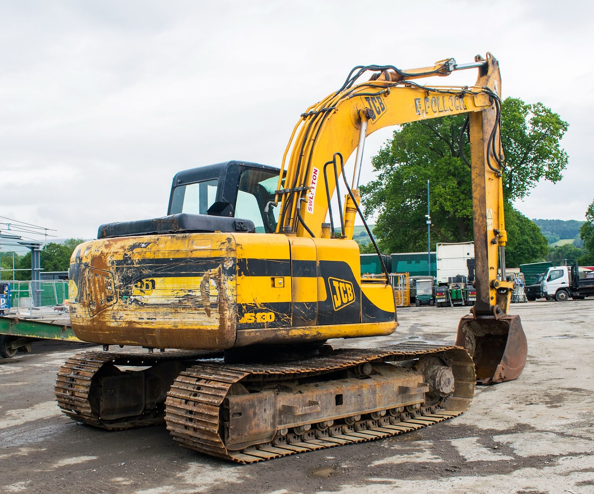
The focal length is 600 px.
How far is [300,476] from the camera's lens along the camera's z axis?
4.95 meters

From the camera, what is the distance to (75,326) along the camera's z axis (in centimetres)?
622

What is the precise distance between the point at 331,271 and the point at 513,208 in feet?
142

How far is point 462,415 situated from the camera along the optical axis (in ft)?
23.2

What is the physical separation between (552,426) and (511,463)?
150 centimetres

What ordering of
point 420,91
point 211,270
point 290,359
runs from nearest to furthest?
point 211,270, point 290,359, point 420,91

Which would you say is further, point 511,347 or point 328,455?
point 511,347

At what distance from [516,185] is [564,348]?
110 feet

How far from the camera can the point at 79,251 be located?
6.23 meters

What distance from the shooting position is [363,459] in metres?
5.42

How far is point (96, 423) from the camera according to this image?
670 centimetres

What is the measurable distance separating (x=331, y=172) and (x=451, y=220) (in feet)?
126

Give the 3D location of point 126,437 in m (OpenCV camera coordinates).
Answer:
(-1.83, 2.04, 6.42)

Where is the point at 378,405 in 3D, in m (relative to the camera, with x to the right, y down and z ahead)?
(0.88, 1.72, 6.53)

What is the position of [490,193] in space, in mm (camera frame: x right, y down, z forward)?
(3030, -839, 9391)

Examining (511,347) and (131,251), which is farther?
(511,347)

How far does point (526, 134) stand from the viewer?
1692 inches

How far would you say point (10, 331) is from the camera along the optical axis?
505 inches

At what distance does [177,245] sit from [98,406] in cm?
248

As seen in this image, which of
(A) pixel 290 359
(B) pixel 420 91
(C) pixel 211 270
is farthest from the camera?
(B) pixel 420 91

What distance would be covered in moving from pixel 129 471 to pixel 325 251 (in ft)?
8.98

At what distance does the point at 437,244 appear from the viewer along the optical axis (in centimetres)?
3553
